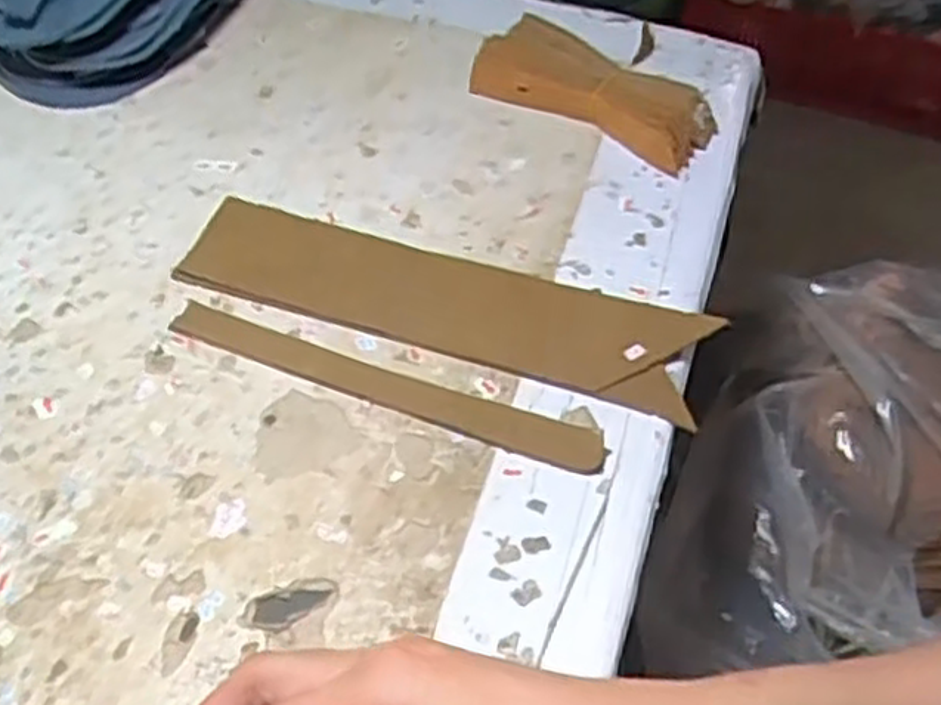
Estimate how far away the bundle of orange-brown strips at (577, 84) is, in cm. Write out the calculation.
Edges: (480, 45), (710, 139)
Real size: about 13.5 cm
Apparent size = sqrt((710 - 480)^2 + (139 - 45)^2) = 248 px
Focal length: about 1000 px
Distance from the camera = focal length * real size / apparent size = 1000 * 13.5 / 248 = 54.4 cm
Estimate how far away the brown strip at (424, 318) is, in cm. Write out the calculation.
Edges: (185, 254), (684, 402)
Real size: about 23.6 cm
Apparent size = sqrt((684 - 185)^2 + (402 - 254)^2) = 520 px
Distance from the camera = focal length * real size / apparent size = 1000 * 23.6 / 520 = 45.4 cm
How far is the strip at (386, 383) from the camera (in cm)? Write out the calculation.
Edges: (173, 320), (605, 458)
Real size: about 18.9 cm
Apparent size = sqrt((605 - 173)^2 + (458 - 320)^2) = 454 px
Distance from the camera = focal length * real size / apparent size = 1000 * 18.9 / 454 = 41.6 cm
